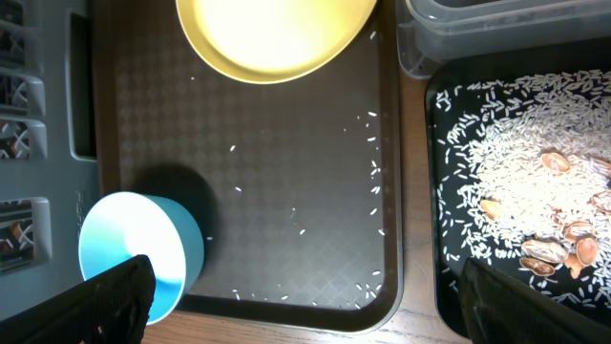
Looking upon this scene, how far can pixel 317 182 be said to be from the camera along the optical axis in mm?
267

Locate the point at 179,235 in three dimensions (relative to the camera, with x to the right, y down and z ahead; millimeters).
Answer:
(-103, 54, 259)

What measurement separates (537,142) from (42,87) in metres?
0.418

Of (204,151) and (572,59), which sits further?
(204,151)

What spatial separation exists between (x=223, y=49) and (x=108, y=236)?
21.5 cm

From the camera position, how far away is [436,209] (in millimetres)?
241

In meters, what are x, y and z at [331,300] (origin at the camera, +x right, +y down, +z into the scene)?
(0.025, 0.113, 0.268)

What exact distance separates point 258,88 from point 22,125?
0.211 m

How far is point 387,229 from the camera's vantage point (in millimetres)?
252

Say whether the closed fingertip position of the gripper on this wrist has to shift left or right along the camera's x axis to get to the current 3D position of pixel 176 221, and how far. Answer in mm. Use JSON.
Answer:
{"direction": "left", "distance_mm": 108}

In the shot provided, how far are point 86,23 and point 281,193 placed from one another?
0.893 ft

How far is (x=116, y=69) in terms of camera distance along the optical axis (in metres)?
0.324

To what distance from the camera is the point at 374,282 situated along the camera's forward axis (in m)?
0.257

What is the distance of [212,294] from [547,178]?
0.299 meters

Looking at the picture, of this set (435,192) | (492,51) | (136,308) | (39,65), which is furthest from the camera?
(39,65)

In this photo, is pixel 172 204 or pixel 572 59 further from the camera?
pixel 172 204

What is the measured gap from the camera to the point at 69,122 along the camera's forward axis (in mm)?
305

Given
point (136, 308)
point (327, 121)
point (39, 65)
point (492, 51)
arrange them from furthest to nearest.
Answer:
1. point (39, 65)
2. point (327, 121)
3. point (492, 51)
4. point (136, 308)

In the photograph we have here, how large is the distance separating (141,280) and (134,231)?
10.40 inches

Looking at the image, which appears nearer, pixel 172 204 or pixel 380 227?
pixel 380 227

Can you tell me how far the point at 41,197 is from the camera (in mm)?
283

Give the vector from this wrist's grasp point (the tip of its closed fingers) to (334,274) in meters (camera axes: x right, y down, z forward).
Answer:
(0.028, 0.055, 0.172)

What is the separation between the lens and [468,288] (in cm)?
9.0

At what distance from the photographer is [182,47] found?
0.984 feet

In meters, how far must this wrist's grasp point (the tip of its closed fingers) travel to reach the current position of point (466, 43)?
0.175

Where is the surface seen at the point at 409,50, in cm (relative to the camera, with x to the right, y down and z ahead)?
(8.2, -9.3, 23.9)

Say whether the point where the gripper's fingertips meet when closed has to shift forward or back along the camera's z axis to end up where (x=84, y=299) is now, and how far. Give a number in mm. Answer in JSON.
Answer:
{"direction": "back", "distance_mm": 26}
